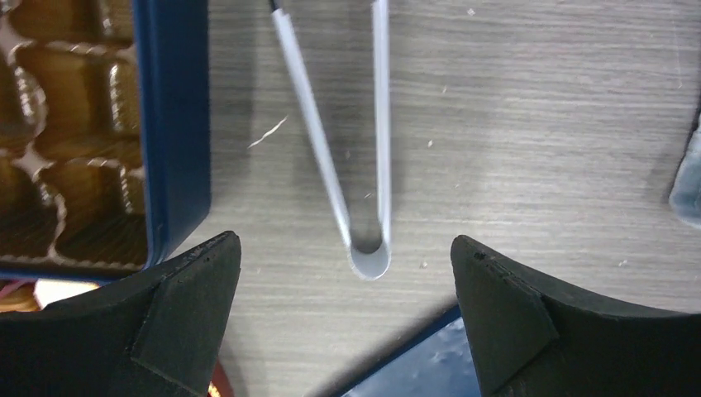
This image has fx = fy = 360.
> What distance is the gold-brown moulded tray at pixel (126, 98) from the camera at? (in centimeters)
17.0
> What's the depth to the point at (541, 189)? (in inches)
7.6
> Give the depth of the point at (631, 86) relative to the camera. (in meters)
0.176
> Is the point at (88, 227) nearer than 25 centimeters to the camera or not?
yes
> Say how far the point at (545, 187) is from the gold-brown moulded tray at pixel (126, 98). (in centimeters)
21.9
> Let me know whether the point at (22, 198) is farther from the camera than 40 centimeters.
no
